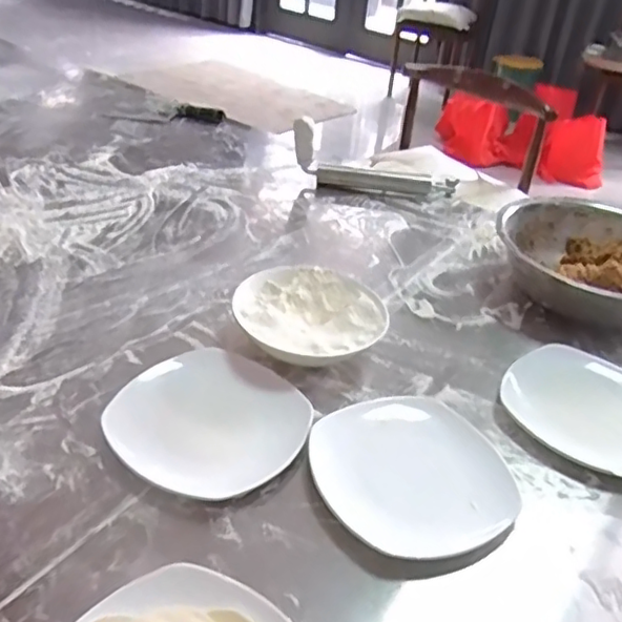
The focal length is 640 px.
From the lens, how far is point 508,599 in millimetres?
509

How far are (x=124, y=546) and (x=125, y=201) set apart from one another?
612 millimetres

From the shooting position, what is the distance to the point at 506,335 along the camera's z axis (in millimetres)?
790

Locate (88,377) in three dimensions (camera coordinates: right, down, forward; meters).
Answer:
(-0.227, 0.068, 0.656)

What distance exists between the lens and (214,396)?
60.2 centimetres

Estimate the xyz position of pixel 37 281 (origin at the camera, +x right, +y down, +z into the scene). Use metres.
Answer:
(-0.336, -0.037, 0.789)

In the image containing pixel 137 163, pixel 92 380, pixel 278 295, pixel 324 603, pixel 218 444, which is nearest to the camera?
pixel 324 603

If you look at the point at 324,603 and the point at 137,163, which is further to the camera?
the point at 137,163

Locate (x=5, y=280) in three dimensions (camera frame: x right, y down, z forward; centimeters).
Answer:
(-37.3, -3.8, 78.6)

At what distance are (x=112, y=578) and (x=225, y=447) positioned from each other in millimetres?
137

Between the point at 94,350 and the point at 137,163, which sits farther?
the point at 137,163

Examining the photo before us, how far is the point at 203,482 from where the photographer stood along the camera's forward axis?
54.1 centimetres

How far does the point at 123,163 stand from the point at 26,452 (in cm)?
65.3

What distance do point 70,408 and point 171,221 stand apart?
407 millimetres

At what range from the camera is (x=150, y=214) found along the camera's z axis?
3.160 feet

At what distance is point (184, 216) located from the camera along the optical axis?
3.174 feet

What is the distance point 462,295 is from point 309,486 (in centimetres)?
38.5

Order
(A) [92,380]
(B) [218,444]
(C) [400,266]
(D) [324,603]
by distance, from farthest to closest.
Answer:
(C) [400,266] → (A) [92,380] → (B) [218,444] → (D) [324,603]

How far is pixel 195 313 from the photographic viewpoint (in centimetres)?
76.1

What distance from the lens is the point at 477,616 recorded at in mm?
496

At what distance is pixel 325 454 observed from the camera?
1.933ft

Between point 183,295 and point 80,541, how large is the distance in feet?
1.131

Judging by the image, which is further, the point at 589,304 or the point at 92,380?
the point at 589,304
